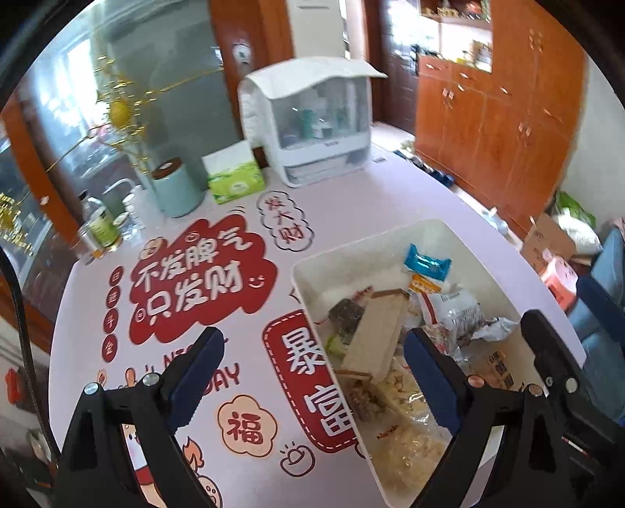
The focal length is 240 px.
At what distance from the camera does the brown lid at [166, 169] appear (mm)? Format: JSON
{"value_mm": 477}
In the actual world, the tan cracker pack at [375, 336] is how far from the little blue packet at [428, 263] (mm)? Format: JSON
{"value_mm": 160}
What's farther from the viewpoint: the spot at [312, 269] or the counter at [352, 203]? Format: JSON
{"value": "counter at [352, 203]"}
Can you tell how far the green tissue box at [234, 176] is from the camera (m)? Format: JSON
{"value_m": 0.529}
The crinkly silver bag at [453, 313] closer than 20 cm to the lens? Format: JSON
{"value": false}
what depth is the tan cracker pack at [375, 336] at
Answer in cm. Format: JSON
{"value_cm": 25.6}
